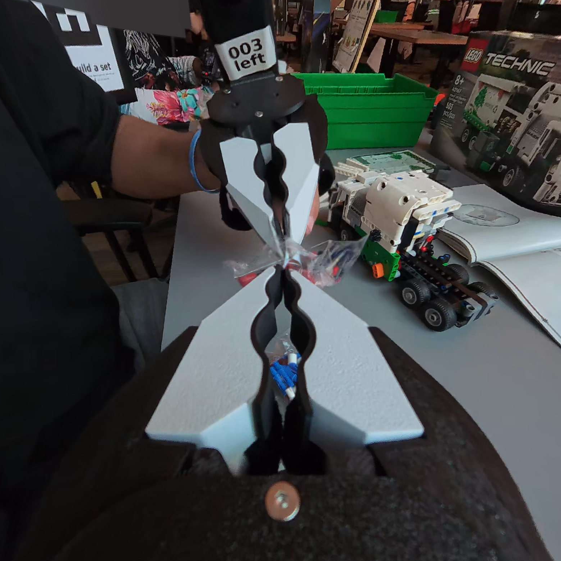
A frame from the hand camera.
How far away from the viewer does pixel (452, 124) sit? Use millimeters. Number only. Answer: 564
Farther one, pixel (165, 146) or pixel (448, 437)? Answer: pixel (165, 146)
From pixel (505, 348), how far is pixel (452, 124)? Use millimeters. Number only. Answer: 484
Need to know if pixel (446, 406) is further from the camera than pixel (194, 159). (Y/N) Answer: N.
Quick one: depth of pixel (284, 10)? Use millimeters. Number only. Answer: 2437
